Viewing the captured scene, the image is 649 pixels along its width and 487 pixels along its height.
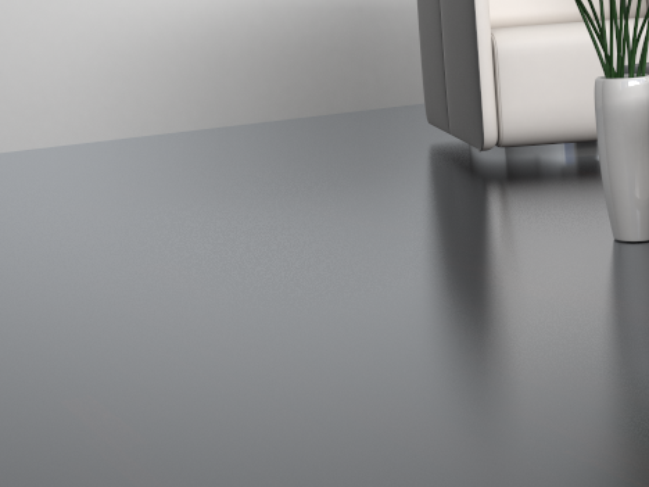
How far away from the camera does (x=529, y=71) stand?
3.37 m

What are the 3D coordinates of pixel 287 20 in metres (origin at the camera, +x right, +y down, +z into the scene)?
(-0.15, -0.94, 5.13)

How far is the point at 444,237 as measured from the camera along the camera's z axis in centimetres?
254

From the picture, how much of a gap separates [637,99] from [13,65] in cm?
289

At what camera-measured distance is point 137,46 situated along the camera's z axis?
481 cm

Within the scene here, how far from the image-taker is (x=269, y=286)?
2208 millimetres

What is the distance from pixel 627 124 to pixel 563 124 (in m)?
1.08

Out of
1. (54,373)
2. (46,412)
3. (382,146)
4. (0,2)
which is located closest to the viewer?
(46,412)

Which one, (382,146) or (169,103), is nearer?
(382,146)

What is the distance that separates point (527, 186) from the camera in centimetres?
310

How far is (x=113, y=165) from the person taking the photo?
401 cm

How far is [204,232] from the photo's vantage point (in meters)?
2.75

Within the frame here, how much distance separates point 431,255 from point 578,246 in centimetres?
28

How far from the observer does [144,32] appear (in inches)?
190

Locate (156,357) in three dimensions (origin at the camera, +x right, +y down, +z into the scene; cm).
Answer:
(-24, 16, 182)

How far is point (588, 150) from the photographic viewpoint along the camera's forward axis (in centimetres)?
357

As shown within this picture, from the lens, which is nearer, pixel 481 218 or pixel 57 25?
pixel 481 218

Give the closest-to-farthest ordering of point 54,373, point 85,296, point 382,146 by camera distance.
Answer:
point 54,373 → point 85,296 → point 382,146

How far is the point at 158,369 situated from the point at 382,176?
174cm

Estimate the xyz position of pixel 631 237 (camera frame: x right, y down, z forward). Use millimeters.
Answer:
(578, -16, 2392)

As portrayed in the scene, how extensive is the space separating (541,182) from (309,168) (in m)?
0.78

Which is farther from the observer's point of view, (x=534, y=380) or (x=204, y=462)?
(x=534, y=380)

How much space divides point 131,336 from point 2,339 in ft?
0.69
